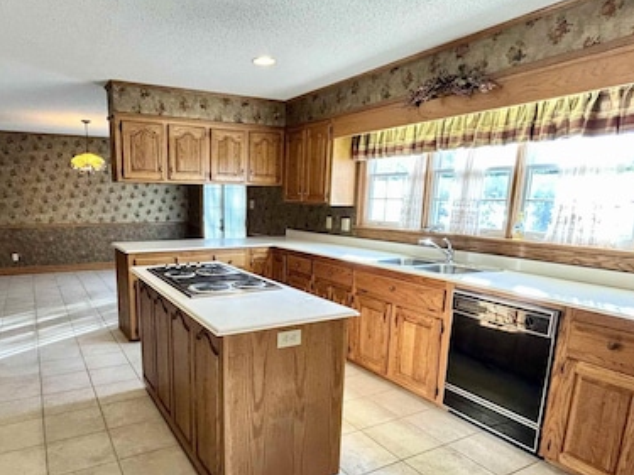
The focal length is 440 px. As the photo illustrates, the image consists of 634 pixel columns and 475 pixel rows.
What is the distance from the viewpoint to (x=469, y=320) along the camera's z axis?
275cm

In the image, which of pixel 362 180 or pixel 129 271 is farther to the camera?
pixel 362 180

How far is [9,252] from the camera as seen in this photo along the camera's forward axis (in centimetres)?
678

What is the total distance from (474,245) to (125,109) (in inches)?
127

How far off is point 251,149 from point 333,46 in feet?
6.04

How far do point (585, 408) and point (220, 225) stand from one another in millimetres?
6252

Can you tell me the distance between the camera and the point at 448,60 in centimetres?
340

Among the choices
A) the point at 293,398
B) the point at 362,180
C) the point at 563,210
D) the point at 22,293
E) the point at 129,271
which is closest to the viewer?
the point at 293,398

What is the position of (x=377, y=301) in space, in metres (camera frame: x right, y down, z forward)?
(0.43, 0.50, 3.35)

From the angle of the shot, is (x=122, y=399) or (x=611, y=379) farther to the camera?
(x=122, y=399)

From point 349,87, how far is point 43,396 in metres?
3.64

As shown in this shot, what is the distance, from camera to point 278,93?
4797mm

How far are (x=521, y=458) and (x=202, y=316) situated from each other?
192 centimetres

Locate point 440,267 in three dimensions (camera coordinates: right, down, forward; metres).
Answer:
(0.90, 0.26, 3.52)

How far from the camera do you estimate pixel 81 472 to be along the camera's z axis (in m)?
1.95

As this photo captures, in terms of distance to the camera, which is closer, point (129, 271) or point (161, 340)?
point (161, 340)

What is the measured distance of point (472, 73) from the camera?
3207mm

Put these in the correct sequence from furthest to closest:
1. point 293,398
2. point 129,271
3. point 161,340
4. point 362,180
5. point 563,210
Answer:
point 362,180 > point 129,271 > point 563,210 > point 161,340 > point 293,398

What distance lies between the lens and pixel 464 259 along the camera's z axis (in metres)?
3.48

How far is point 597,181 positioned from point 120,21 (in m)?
2.94

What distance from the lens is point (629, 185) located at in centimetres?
275

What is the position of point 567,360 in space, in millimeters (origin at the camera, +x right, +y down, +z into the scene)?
(1203, 625, 2307)

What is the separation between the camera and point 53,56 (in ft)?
10.5
